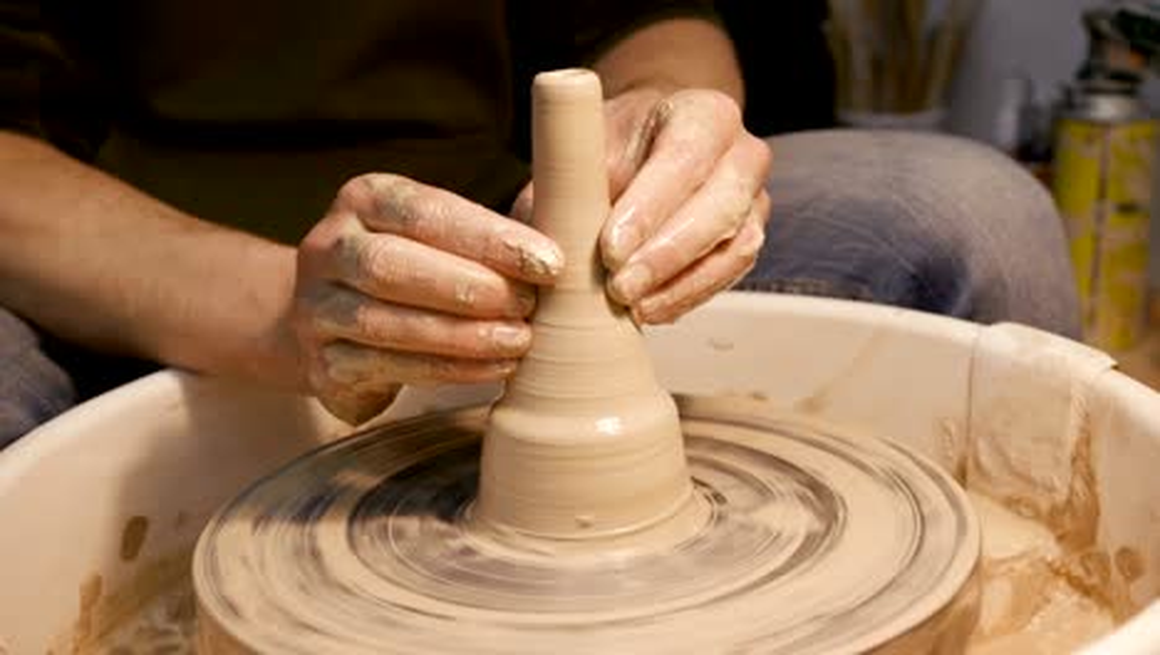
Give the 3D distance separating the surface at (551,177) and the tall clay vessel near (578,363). 9.6 centimeters
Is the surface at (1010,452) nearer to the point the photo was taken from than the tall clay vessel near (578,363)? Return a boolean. False
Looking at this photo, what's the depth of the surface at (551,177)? 120.6 centimeters
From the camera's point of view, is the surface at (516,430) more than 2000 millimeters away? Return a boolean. False
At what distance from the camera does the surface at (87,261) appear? 144.5 centimeters
